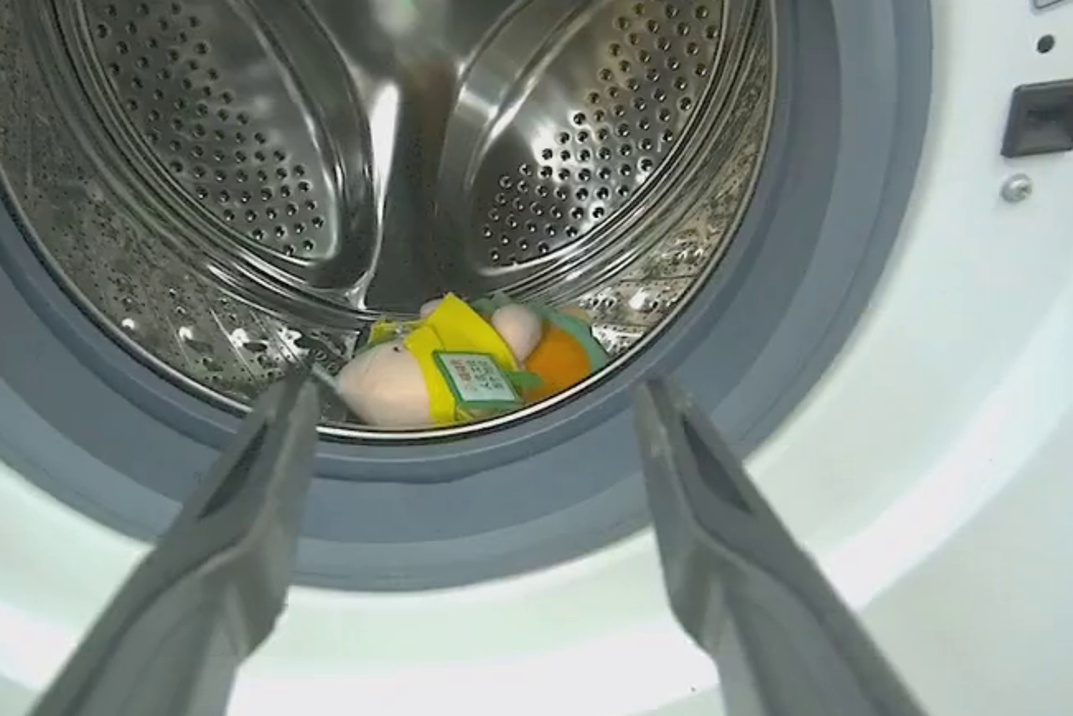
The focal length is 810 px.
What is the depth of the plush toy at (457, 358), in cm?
49.6
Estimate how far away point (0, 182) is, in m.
0.325
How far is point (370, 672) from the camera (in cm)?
37.2
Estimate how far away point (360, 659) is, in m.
0.368
